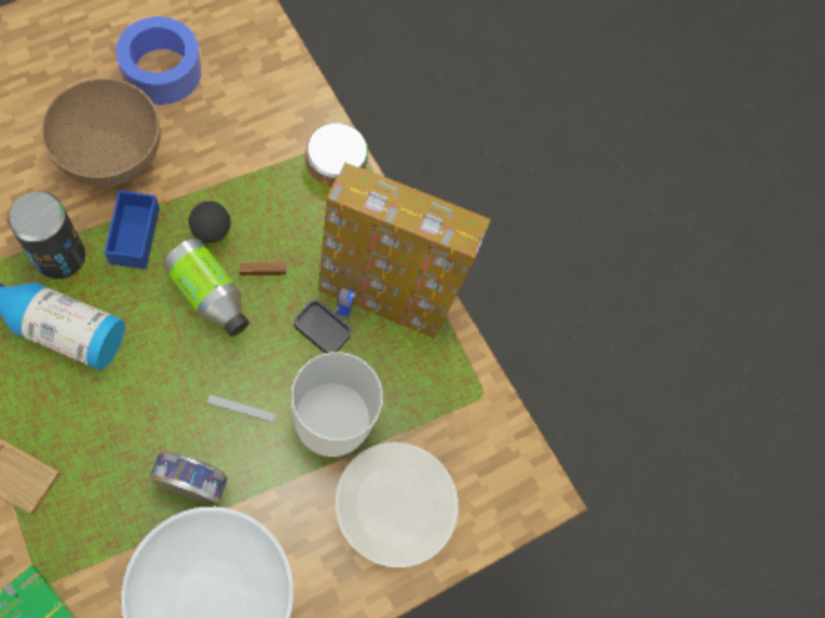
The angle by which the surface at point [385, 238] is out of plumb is 0 deg.
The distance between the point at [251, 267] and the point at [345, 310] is 138 mm.
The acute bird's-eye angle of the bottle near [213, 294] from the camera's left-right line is 51 deg.
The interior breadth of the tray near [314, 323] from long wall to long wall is 40 mm.
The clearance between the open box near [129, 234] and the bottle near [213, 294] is 27 mm.
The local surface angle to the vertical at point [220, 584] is 90 deg.
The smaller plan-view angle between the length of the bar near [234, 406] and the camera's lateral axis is 14 deg.
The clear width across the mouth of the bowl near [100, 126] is 145 mm.
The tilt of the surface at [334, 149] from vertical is 90 deg.
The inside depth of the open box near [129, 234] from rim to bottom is 35 mm.
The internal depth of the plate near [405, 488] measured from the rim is 17 mm.
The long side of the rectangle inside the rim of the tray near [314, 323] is 63 mm.
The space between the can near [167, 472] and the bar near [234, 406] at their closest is 82 mm.
